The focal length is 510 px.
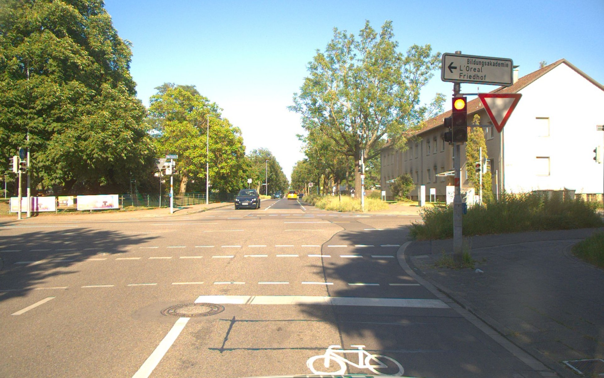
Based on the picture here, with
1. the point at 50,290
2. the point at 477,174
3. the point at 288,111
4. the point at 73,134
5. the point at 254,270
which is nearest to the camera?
the point at 50,290

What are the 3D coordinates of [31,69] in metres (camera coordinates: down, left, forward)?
(-6.39, 15.95, 29.38)

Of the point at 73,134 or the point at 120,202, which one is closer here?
the point at 73,134

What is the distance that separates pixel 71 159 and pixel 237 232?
1595cm

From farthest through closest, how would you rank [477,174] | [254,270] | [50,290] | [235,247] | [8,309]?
[477,174] > [235,247] > [254,270] > [50,290] > [8,309]

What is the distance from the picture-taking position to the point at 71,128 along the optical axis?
2967 centimetres

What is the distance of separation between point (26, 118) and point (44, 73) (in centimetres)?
457

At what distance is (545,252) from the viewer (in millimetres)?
10131

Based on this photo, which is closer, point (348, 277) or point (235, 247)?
point (348, 277)

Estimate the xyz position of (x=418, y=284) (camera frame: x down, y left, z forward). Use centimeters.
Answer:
(150, -179, 812)

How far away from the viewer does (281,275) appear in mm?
8837

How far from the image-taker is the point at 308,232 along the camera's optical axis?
54.9ft

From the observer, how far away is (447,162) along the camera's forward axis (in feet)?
155

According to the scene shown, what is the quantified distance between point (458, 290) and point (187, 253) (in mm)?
6591

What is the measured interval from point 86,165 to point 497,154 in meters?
28.6

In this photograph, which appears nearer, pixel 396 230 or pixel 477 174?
pixel 396 230

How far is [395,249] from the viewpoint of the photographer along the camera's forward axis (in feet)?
40.6

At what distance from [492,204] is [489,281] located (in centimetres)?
719

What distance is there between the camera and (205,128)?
190 feet

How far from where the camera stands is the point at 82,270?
384 inches

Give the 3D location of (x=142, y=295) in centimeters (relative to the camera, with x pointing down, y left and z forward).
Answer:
(147, 231, 713)

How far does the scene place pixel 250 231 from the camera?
692 inches

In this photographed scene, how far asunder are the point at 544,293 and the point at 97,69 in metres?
31.9
